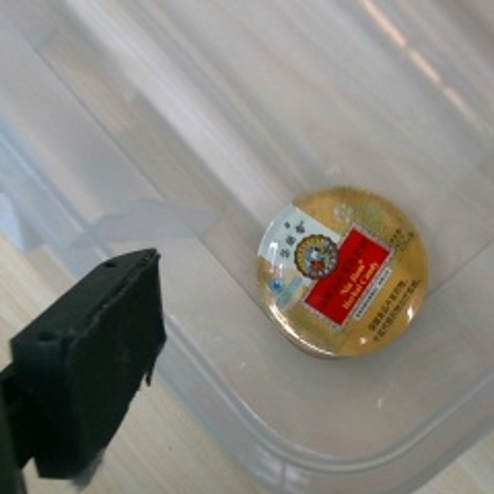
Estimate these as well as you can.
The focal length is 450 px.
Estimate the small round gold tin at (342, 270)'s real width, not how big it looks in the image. The small round gold tin at (342, 270): about 6.7 cm.
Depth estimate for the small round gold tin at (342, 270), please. Looks like 17.9 cm.
